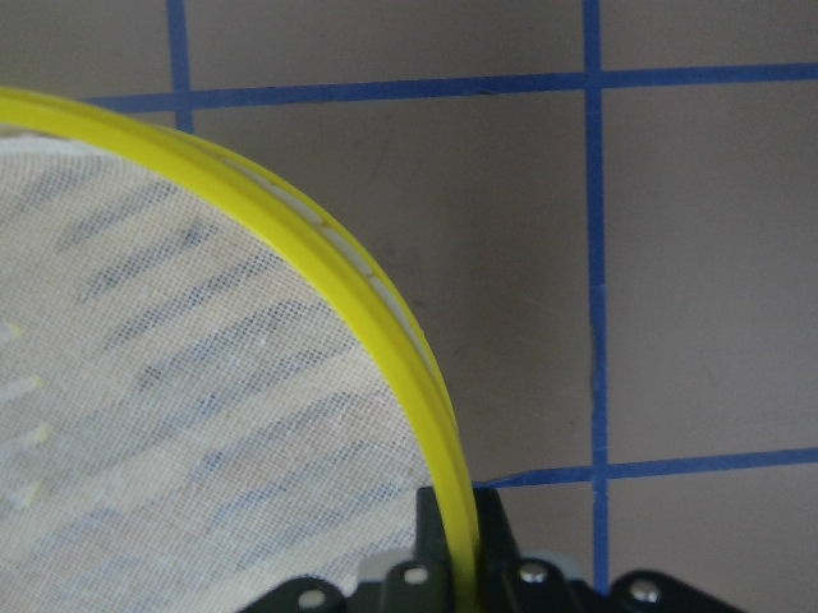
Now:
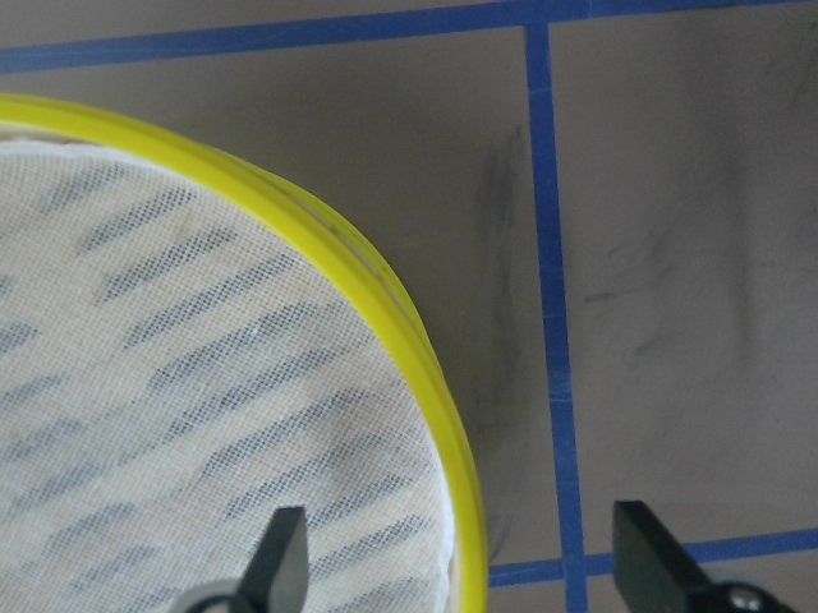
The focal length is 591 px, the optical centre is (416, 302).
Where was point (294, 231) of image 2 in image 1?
moved
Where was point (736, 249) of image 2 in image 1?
hidden
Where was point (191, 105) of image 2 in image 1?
out of view
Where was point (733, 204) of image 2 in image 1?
hidden
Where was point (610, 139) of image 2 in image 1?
hidden
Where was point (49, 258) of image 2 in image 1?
out of view
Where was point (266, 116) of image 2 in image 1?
out of view
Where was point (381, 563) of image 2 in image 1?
out of view
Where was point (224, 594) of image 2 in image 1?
on the gripper
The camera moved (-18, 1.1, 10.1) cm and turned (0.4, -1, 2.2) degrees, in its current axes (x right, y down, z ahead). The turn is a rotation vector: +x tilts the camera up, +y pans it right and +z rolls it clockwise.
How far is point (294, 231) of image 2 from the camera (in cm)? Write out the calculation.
Match in image 1: it moved, so can't triangulate
Depth by eye ≈ 12.2 cm
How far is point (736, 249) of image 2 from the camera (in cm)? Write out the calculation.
Match in image 1: hidden, so can't triangulate
Depth by eye ≈ 25.0 cm
